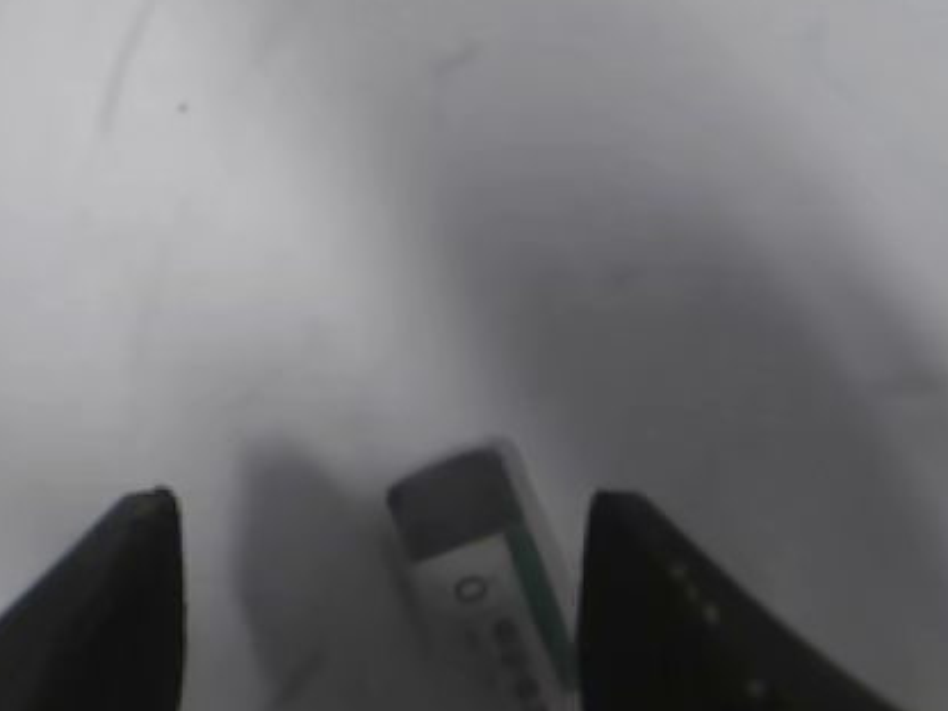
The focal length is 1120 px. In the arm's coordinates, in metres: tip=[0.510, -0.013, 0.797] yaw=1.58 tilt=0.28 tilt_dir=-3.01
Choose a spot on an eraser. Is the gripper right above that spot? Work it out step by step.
Eraser: at (486, 591)
Spot straight below the gripper: (383, 537)
Error right in the image ≈ 0.013 m
Error up in the image ≈ -0.006 m
Image right, in the arm's axes = (cos(yaw), sin(yaw)) = (cos(1.58), sin(1.58)) = (-0.009, 1.000)
Image up, in the arm's axes = (-sin(yaw), cos(yaw)) = (-1.000, -0.009)
Move = error right × image right + error up × image up = 0.013 × (-0.009, 1.000) + (-0.006) × (-1.000, -0.009) = (0.006, 0.013) m
Target = tip + move = (0.510, -0.013) + (0.006, 0.013) = (0.516, 0.000) m
Length of the move = √(0.006² + 0.013²) = 0.014 m
Lined up (within 0.02 m)? 0.014 < 0.02, so yes
